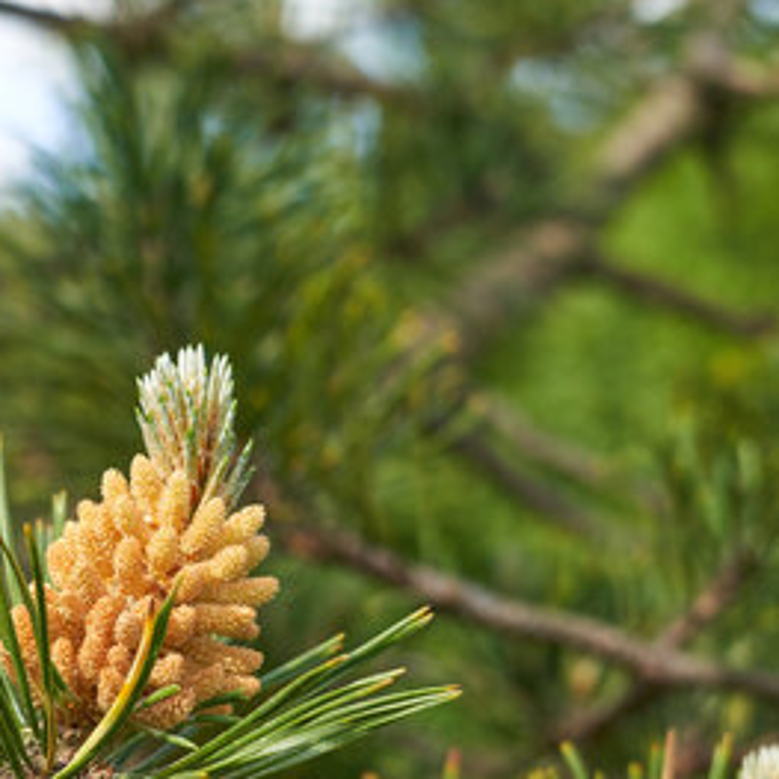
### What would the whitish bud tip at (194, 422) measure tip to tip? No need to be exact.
Around 21mm, longest side.

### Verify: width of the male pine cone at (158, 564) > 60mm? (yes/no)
no

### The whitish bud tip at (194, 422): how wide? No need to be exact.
Around 13mm, I'd say.

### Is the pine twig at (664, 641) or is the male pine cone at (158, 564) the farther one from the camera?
The pine twig is further away.

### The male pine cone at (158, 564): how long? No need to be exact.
Somewhere around 53mm.

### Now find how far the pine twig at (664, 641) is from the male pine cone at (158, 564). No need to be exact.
I'd say 350mm.

